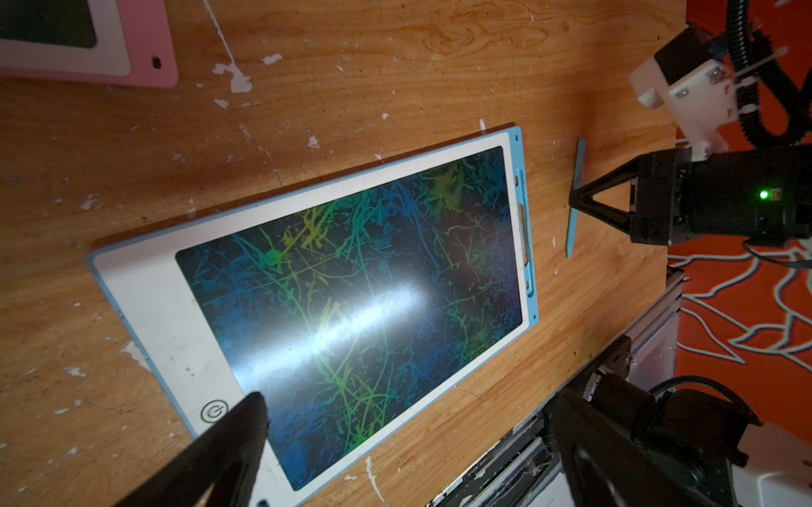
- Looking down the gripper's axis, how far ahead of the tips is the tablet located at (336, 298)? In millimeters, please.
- About 91 millimeters.
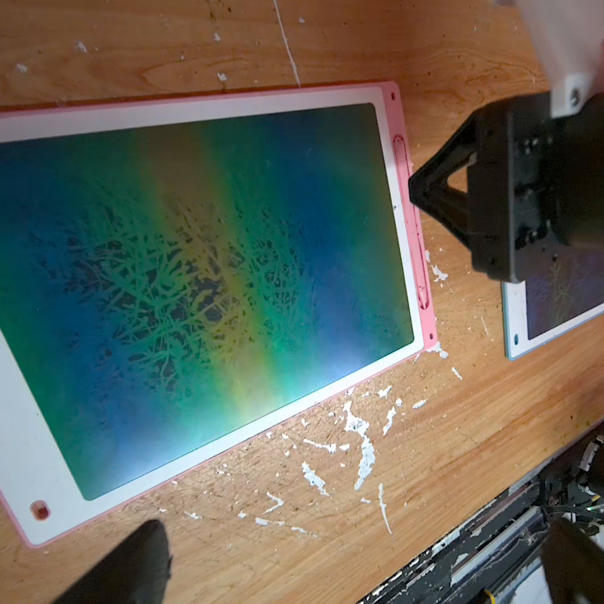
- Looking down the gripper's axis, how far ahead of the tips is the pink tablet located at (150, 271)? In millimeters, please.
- About 134 millimeters.
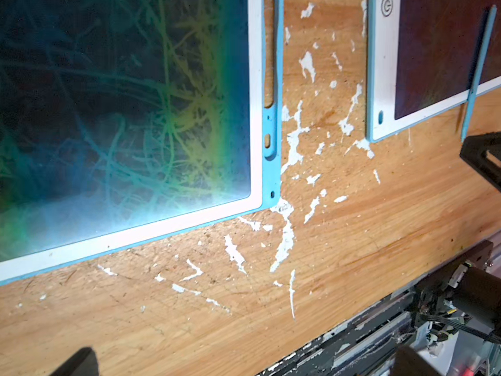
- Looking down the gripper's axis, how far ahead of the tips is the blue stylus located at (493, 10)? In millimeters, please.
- About 263 millimeters.
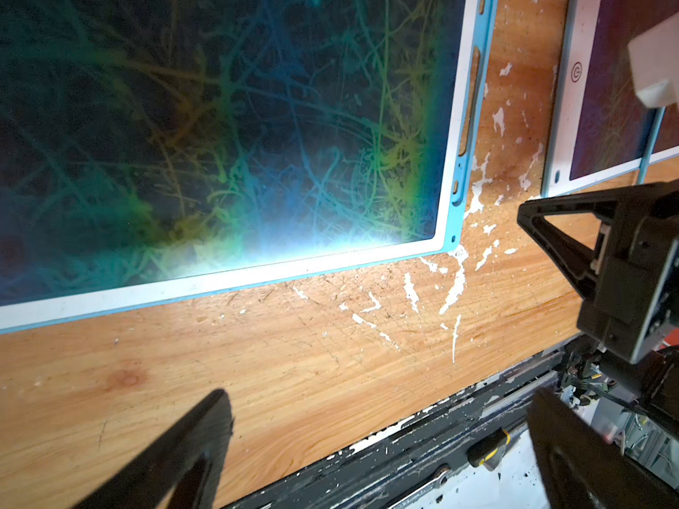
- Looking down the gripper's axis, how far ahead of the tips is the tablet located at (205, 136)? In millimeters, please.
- About 71 millimeters.
